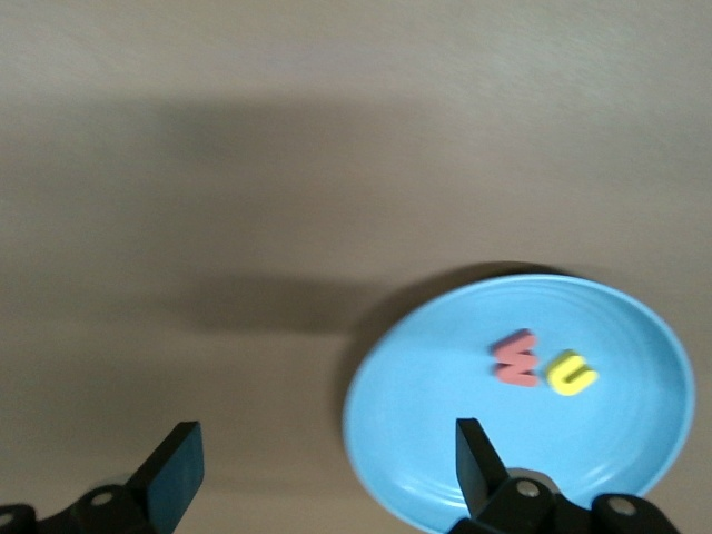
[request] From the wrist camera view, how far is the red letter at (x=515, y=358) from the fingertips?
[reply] 5.2 inches in a straight line.
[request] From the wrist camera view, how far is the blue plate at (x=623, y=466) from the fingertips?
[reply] 8.5 inches in a straight line.
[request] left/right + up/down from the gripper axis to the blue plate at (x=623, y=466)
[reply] Shift 7.0 inches to the right and 3.0 inches down.
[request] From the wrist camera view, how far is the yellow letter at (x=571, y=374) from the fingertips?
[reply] 6.5 inches in a straight line.
